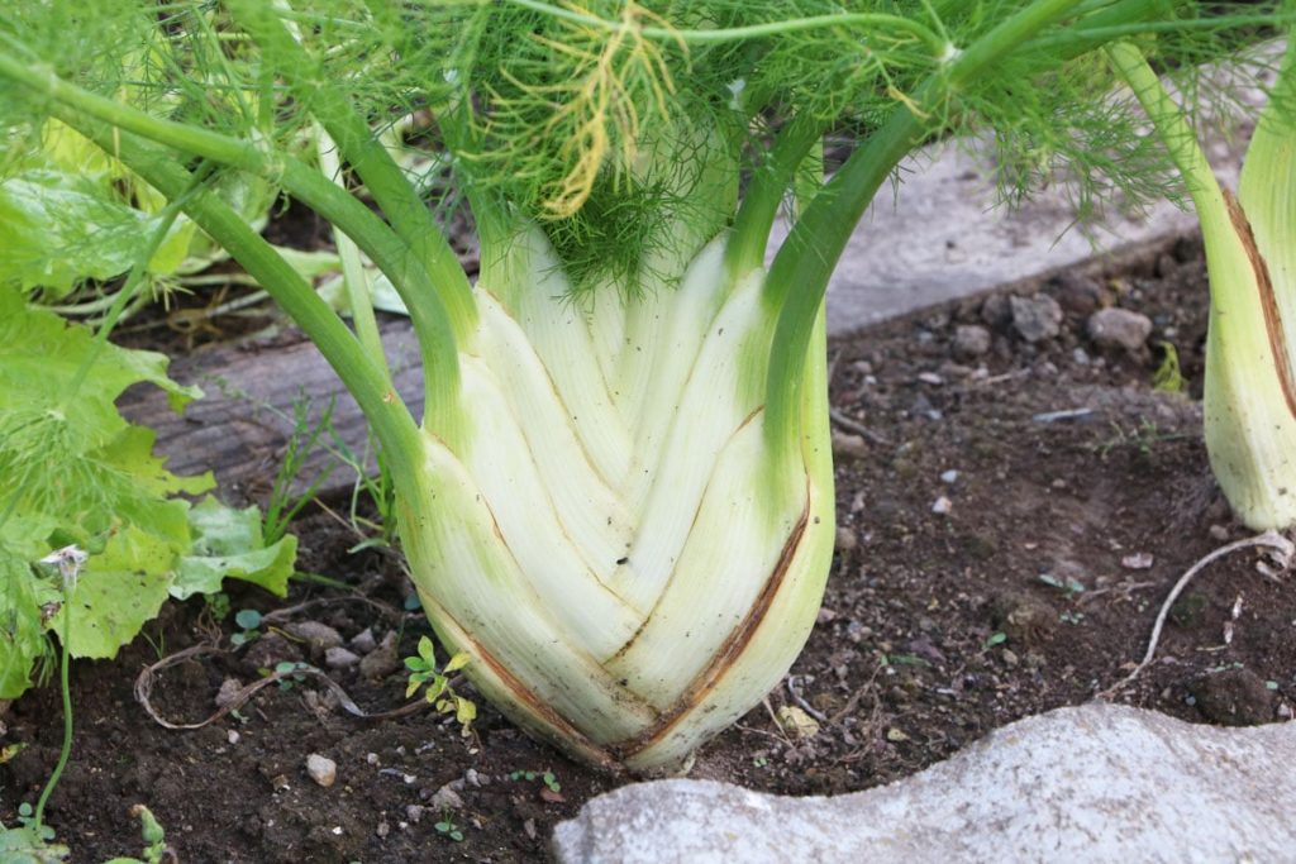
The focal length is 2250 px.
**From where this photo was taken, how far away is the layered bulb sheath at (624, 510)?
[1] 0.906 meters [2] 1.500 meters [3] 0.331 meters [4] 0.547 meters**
4

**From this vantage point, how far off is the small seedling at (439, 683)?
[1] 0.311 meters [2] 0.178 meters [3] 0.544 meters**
3

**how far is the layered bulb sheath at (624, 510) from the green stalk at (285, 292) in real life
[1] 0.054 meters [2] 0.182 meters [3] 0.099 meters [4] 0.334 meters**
3

